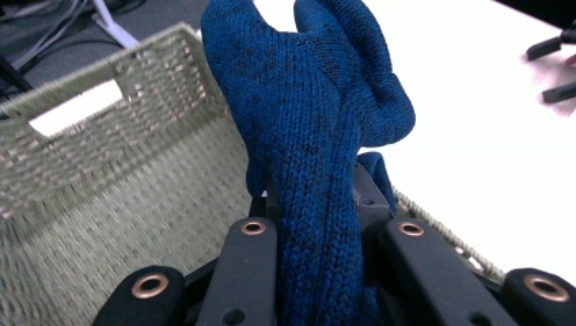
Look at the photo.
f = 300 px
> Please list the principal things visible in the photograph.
Blue knitted fabric, woven basket, gripper, white surface, cables
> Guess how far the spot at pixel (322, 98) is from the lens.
Depth: 9.3 cm.
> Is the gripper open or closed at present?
Closed on an item
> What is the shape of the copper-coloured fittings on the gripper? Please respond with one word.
Round
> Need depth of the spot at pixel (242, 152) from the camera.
I'd say 35.6 cm.
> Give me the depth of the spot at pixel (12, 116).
Close to 24.4 cm.
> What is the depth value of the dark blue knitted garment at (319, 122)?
That's 8.8 cm.
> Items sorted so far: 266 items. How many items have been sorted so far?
A total of 266 items have been sorted so far.
